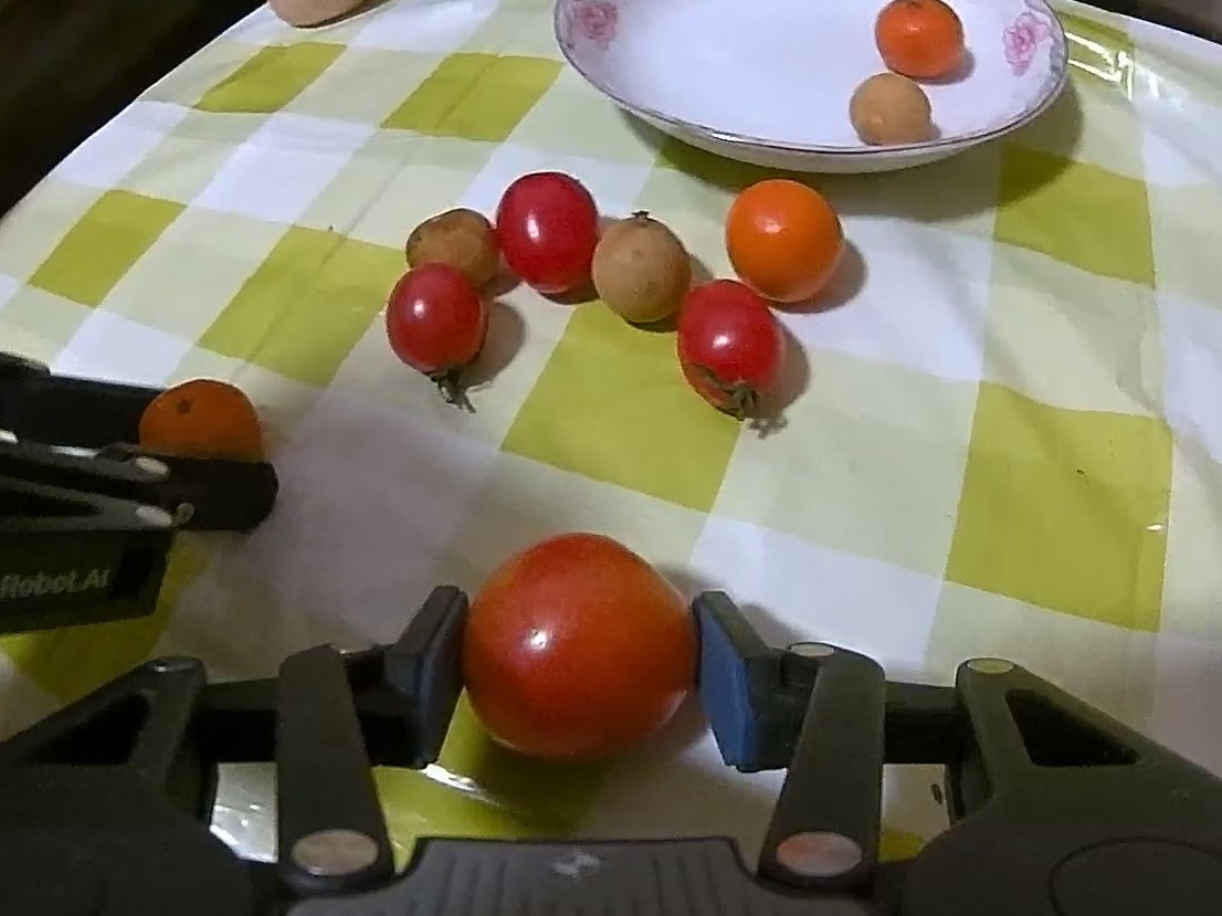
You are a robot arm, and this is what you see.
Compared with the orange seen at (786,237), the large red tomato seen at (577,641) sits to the left in the photo.
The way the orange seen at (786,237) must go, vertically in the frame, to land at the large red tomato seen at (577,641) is down.
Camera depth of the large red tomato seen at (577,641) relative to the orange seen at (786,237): closer.
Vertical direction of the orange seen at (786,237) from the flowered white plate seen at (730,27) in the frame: down
